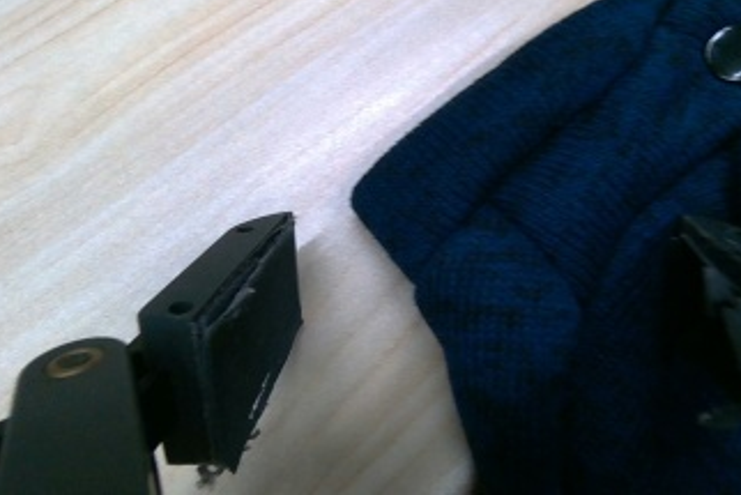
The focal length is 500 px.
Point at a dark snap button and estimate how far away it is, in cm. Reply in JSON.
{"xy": [739, 51], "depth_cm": 9.8}
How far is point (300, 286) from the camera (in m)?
0.10
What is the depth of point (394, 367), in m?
0.10
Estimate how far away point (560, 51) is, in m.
0.10
